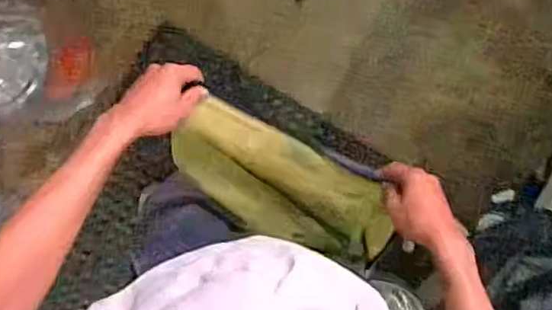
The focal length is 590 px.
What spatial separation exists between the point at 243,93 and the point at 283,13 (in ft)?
0.841

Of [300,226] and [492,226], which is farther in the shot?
[492,226]

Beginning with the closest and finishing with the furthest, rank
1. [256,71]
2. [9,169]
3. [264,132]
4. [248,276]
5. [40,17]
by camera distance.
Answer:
[248,276] → [264,132] → [40,17] → [9,169] → [256,71]

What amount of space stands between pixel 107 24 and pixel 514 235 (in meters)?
1.126

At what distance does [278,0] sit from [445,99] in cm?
55.1

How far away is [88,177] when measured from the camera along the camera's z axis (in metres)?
0.622

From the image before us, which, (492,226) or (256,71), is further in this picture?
(256,71)

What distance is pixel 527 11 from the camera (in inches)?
65.74

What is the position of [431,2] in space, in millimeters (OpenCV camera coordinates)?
(436, -427, 1669)

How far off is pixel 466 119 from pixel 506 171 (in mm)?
185

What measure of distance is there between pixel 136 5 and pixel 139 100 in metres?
0.947

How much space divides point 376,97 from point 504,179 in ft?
1.389

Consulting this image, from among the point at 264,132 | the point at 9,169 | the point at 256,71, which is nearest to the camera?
the point at 264,132

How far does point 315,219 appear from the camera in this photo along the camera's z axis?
34.09 inches

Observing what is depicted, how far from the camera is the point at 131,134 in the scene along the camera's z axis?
26.21 inches

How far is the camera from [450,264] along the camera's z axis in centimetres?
67.2

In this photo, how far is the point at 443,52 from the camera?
168.6cm

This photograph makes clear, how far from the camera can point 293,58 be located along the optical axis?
1.667 m

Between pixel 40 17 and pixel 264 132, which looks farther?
pixel 40 17

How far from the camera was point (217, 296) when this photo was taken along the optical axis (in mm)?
544

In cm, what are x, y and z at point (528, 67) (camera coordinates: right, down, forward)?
(70.0, -24.2, 163.7)

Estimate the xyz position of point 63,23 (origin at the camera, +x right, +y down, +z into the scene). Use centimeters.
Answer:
(-50.1, -31.1, 141.6)

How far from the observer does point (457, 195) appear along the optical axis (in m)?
1.658
